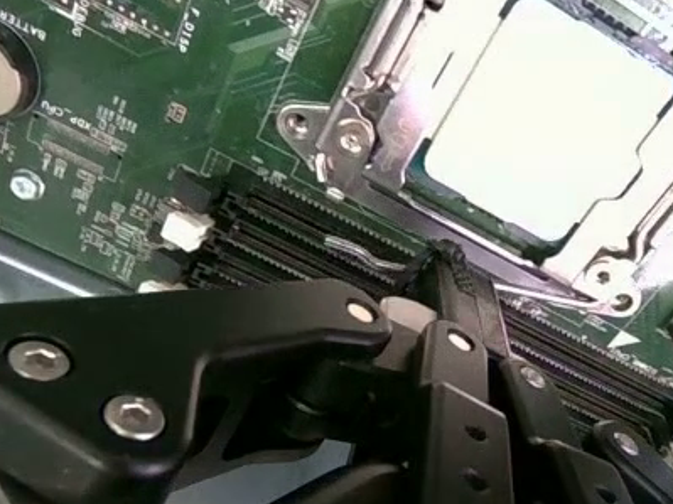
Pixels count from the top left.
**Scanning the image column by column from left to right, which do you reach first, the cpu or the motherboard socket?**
The motherboard socket.

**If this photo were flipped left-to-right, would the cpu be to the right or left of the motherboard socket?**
Left.

